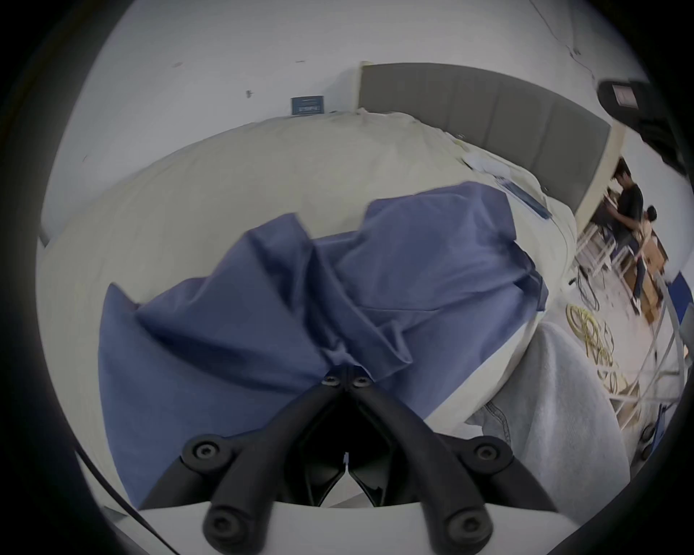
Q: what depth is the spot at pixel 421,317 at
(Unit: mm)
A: 163 mm
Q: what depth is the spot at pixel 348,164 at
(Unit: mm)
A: 318 mm
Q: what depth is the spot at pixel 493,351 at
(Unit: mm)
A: 153 mm
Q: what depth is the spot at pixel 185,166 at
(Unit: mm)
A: 355 mm
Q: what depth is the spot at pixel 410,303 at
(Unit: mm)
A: 168 mm
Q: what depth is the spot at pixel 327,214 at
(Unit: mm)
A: 226 mm
